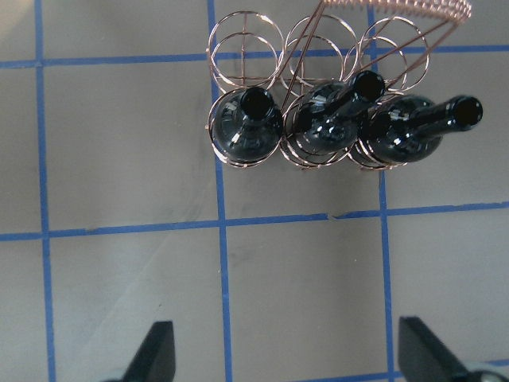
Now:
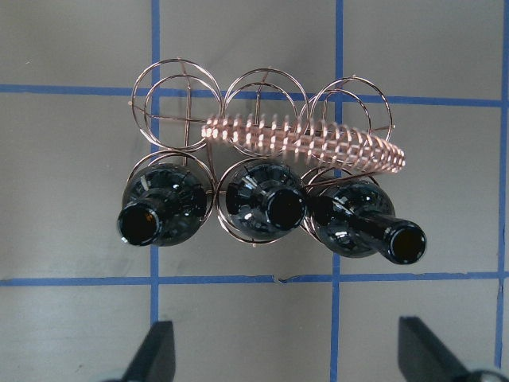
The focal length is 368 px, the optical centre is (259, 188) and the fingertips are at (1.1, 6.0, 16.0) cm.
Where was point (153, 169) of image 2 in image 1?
[235, 95]
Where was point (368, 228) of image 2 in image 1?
[426, 119]
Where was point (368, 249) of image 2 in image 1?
[424, 148]
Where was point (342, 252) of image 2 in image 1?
[399, 157]
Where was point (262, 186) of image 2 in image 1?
[331, 97]
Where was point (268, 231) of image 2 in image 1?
[335, 139]
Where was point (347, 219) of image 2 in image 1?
[404, 123]
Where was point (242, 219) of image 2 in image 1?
[315, 132]
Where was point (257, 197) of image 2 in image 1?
[330, 106]
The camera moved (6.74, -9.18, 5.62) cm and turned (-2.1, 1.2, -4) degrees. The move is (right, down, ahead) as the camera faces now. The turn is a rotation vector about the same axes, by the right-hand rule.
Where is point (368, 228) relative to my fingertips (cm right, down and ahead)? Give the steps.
Match in image 1: (426, 119)
Lens distortion: small
Without the rotation = (426, 119) rotated by (2.1, -1.2, 4) degrees = (423, 117)
Parallax in y = 117 − 228 = -111 px
Pixels from centre = 117 − 188 = -71 px
Depth = (focal length × move down − pixels from centre × move ahead) ÷ parallax = (368 × (-9.18) − (-71) × 5.62) ÷ (-111) = (-3378.24 − (-399.02)) ÷ (-111) = -2979.22 ÷ (-111) = 26.8 cm
Right of the camera = (x − centre x) × depth ÷ focal length = (368 − 259) × 26.8 ÷ 368 = 7.9 cm
Down from the camera = (y − centre y) × depth ÷ focal length = (228 − 188) × 26.8 ÷ 368 = 2.9 cm
Offset = (right, down, depth) − fingertips = (7.9, 2.9, 26.8) − (1.1, 6.0, 16.0) = (6.8, -3.1, 10.8) cm
Would closing now pinch that exact spot? no
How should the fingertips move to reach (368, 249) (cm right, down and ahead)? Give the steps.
Match in image 1: (424, 148)
Lens distortion: small
Without the rotation = (424, 148) rotated by (2.1, -1.2, 4) degrees = (418, 146)
Parallax in y = 146 − 249 = -103 px
Pixels from centre = 146 − 188 = -42 px
Depth = (focal length × move down − pixels from centre × move ahead) ÷ parallax = (368 × (-9.18) − (-42) × 5.62) ÷ (-103) = (-3378.24 − (-236.04)) ÷ (-103) = -3142.2 ÷ (-103) = 30.5 cm
Right of the camera = (x − centre x) × depth ÷ focal length = (368 − 259) × 30.5 ÷ 368 = 9.0 cm
Down from the camera = (y − centre y) × depth ÷ focal length = (249 − 188) × 30.5 ÷ 368 = 5.1 cm
Offset = (right, down, depth) − fingertips = (9.0, 5.1, 30.5) − (1.1, 6.0, 16.0) = (7.9, -0.9, 14.5) cm
Would closing now pinch that exact spot? no
